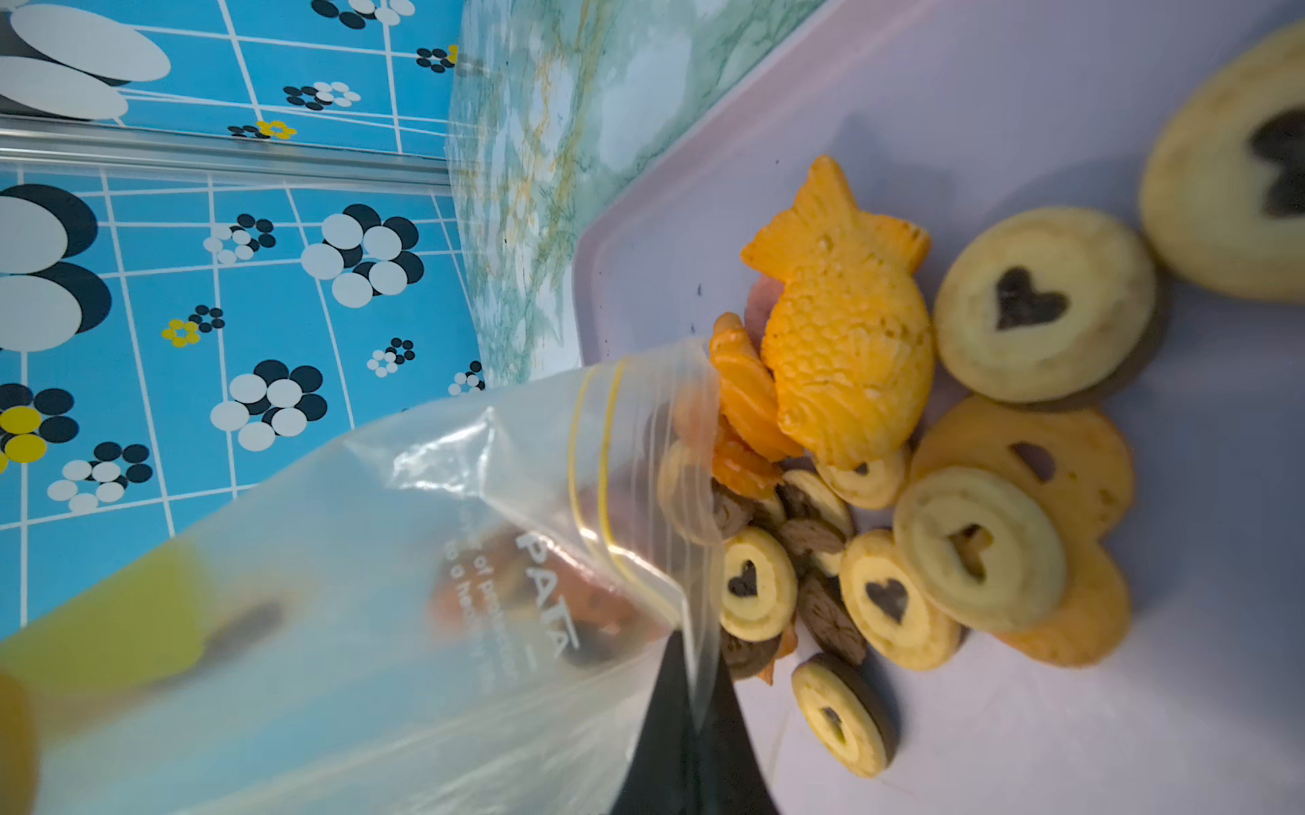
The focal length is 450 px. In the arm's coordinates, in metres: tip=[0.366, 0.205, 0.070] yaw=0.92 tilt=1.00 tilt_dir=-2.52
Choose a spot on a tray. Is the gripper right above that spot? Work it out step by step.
Tray: pixel (981, 109)
Where the gripper would land: (837, 578)
Error right in the picture ≈ 0.018 m
Error up in the picture ≈ 0.103 m
Picture right, in the arm's axes = (cos(yaw), sin(yaw)) = (cos(0.92), sin(0.92)) = (0.606, 0.796)
Picture up, in the arm's axes = (-sin(yaw), cos(yaw)) = (-0.796, 0.606)
Move = error right × picture right + error up × picture up = 0.018 × (0.606, 0.796) + 0.103 × (-0.796, 0.606) = (-0.071, 0.077) m
New position = tip + move = (0.366, 0.205) + (-0.071, 0.077) = (0.295, 0.282) m
Distance to move = √((-0.071)² + 0.077²) = 0.105 m
Lined up (within 0.02 m)? 0.105 ≥ 0.02, so no
